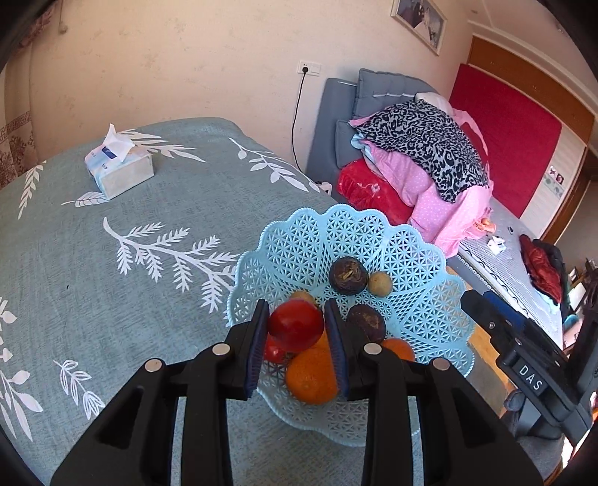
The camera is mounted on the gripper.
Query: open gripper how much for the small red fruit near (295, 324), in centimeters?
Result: 2.7 cm
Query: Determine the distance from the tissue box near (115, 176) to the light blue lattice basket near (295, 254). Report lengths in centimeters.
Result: 28.3 cm
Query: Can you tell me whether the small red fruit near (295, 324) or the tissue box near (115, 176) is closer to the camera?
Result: the small red fruit
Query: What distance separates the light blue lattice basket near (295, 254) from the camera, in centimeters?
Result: 22.6 cm
